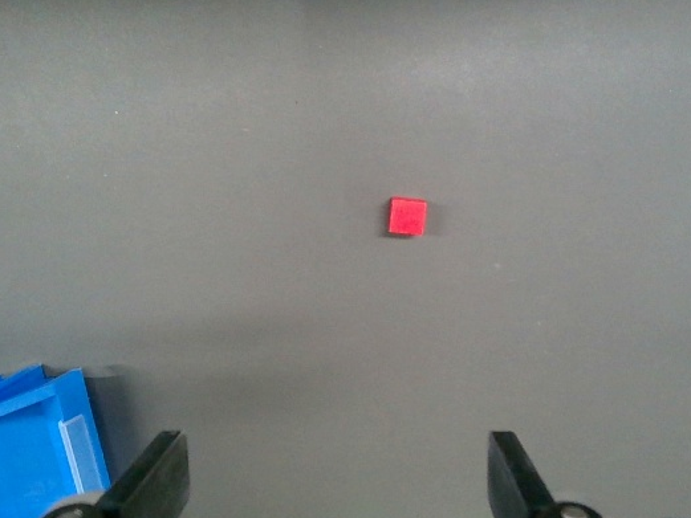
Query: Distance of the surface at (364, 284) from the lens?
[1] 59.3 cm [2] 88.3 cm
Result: [1] 59.3 cm
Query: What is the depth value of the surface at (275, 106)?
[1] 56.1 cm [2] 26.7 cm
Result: [1] 56.1 cm
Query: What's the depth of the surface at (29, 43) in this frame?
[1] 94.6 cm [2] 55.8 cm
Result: [2] 55.8 cm
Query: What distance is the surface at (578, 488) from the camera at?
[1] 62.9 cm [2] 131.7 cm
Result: [1] 62.9 cm
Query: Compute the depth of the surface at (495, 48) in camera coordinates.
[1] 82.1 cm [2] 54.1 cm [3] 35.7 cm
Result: [2] 54.1 cm
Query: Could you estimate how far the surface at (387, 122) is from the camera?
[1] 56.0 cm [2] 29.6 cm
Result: [1] 56.0 cm
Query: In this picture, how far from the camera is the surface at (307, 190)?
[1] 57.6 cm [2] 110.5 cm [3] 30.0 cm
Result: [1] 57.6 cm
